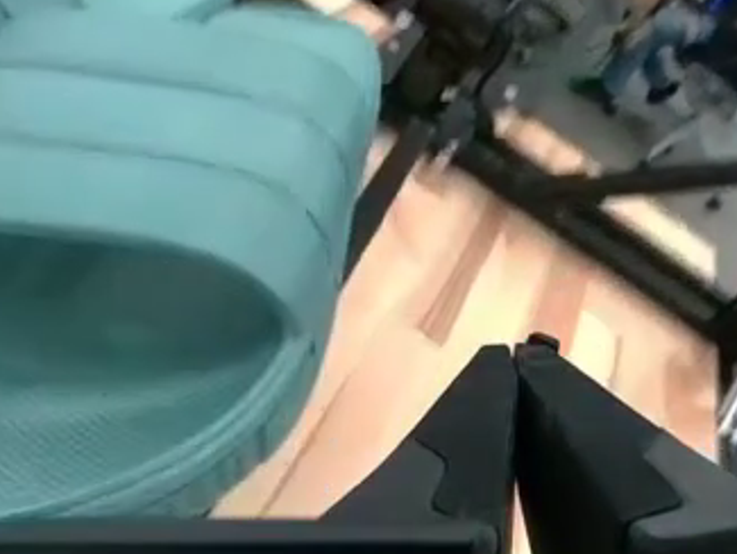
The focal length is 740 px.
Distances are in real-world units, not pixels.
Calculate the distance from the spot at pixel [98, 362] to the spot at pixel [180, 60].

Roughly 7.2 centimetres.

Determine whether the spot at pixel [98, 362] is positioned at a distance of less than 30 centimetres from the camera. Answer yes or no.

Yes.

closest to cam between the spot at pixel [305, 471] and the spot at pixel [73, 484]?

The spot at pixel [73, 484].

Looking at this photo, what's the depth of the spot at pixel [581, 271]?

Roughly 65.6 centimetres.

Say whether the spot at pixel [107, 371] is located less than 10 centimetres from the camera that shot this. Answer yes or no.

No.

